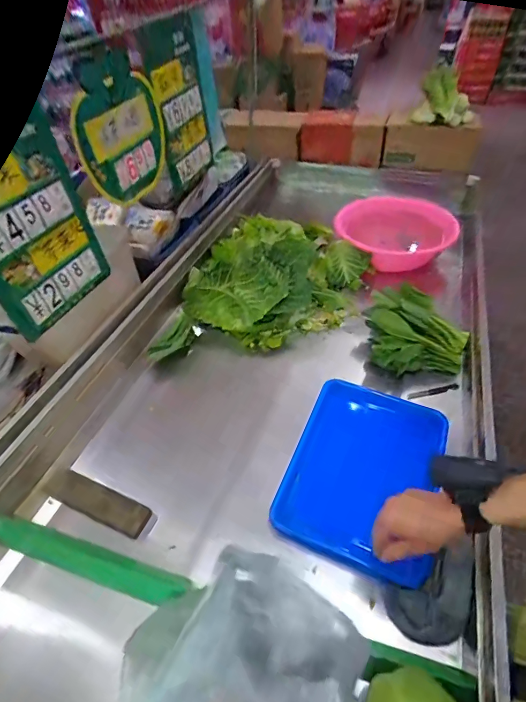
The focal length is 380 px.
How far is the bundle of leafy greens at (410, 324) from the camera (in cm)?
86.5
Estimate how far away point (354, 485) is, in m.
0.659
